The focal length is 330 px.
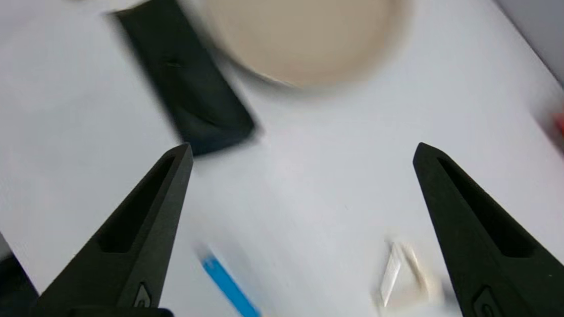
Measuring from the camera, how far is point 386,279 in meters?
0.34

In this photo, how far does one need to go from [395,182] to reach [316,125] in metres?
0.11

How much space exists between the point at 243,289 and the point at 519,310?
282mm

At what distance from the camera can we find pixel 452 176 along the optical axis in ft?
0.36

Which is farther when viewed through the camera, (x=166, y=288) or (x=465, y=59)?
(x=465, y=59)

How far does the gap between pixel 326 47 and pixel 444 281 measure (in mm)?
294

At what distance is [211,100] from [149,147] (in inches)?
3.23

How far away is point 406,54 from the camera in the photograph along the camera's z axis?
0.41 m

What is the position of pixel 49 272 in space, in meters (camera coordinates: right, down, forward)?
(-0.219, 0.108, 0.295)

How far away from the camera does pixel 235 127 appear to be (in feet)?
1.15

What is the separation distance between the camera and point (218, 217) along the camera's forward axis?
1.100 ft

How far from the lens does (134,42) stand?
0.36 metres

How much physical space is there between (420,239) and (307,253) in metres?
0.13

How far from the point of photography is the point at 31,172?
1.038ft

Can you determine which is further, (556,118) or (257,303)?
(556,118)

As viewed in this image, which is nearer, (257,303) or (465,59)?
(257,303)

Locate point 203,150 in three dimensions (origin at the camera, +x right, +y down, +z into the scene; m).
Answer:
(-0.083, -0.009, 0.341)

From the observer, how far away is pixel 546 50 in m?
0.41

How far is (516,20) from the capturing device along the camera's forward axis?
0.42m

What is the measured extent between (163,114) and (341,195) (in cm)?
21.2

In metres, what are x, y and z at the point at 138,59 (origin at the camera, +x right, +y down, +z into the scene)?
(-0.160, -0.110, 0.359)
